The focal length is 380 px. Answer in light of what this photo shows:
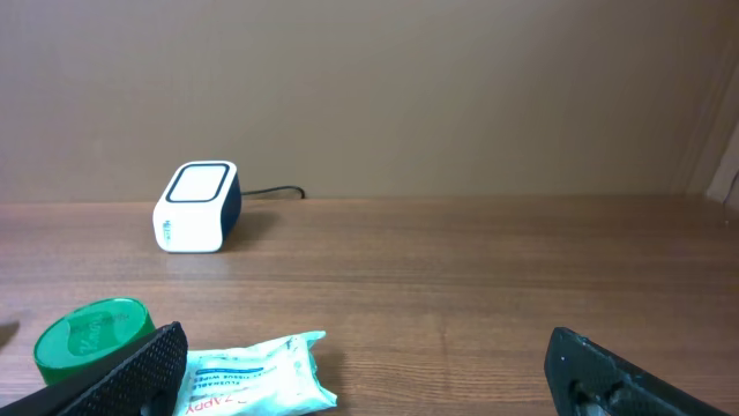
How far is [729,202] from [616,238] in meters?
0.25

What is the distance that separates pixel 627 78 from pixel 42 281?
2.701 ft

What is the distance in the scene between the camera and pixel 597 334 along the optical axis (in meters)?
0.34

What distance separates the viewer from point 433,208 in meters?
0.59

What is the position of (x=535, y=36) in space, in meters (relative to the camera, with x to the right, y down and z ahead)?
(0.238, -0.239, 0.522)

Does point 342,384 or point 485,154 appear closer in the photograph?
point 342,384

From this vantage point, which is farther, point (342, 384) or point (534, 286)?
point (534, 286)

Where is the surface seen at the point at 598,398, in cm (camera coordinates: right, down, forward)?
(4.6, 3.8, 7.4)

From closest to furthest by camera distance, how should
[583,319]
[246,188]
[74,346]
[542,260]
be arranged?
[74,346] < [583,319] < [542,260] < [246,188]

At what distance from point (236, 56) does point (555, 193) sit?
55.2 centimetres

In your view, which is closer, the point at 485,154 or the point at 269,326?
the point at 269,326

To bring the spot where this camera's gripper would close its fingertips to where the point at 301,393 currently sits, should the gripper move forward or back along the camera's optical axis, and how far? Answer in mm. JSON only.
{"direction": "forward", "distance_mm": 167}

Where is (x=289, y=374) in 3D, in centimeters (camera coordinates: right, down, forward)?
(-5.6, 12.2, 27.1)

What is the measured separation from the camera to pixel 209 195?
488 millimetres

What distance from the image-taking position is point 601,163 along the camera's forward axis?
1.974 feet

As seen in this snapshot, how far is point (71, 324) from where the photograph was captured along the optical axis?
0.832 ft

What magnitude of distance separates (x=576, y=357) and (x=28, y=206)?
84.6 cm

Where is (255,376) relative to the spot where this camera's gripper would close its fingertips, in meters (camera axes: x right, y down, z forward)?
(-0.082, 0.091, 0.182)

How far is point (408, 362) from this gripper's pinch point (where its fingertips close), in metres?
0.25

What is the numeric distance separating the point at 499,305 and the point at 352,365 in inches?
6.49

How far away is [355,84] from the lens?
0.56 metres

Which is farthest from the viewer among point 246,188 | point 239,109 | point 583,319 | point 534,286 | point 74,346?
point 246,188

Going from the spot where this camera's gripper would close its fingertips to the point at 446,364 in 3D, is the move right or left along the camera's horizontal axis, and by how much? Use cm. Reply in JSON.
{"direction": "right", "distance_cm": 6.8}

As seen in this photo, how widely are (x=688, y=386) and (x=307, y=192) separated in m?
0.52

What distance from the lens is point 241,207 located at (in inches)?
24.25

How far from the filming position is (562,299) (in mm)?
388

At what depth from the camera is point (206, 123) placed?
1.932ft
